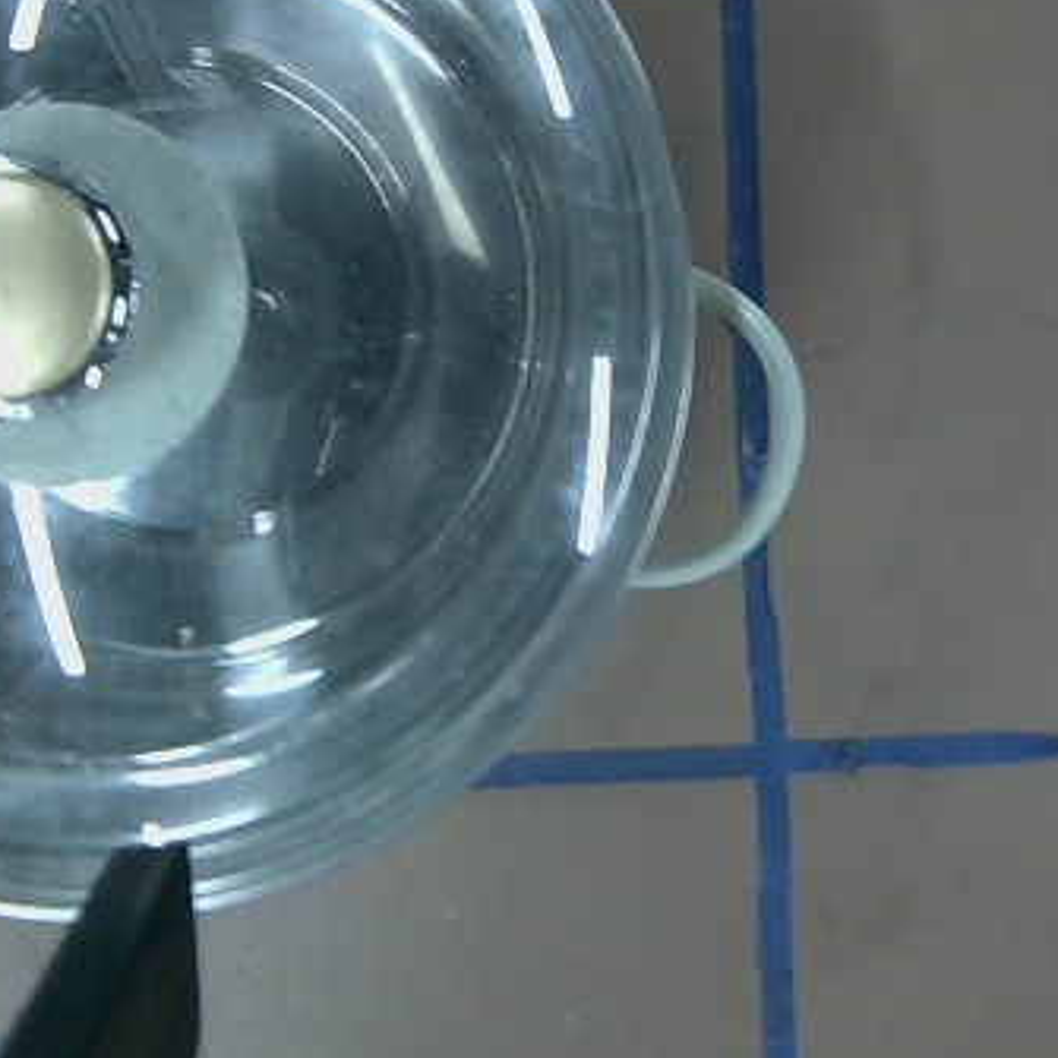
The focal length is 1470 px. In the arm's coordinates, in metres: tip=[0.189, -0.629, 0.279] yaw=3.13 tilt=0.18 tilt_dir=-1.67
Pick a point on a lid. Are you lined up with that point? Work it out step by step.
Lid: pixel (105, 292)
Going straight down, the gripper lands at: (572, 660)
Offset right in the picture ≈ -0.078 m
Offset up in the picture ≈ 0.072 m
Picture right, in the arm's axes = (cos(yaw), sin(yaw)) = (cos(3.13), sin(3.13)) = (-1.000, 0.012)
Picture up, in the arm's axes = (-sin(yaw), cos(yaw)) = (-0.012, -1.000)
Move = offset right · picture right + offset up · picture up = -0.078 · (-1.000, 0.012) + 0.072 · (-0.012, -1.000) = (0.077, -0.073) m
Goal = tip + move = (0.189, -0.629) + (0.077, -0.073) = (0.266, -0.702) m
Length of the move = √(0.077² + (-0.073)²) = 0.106 m
Lined up (within 0.02 m)? 0.106 ≥ 0.02, so no
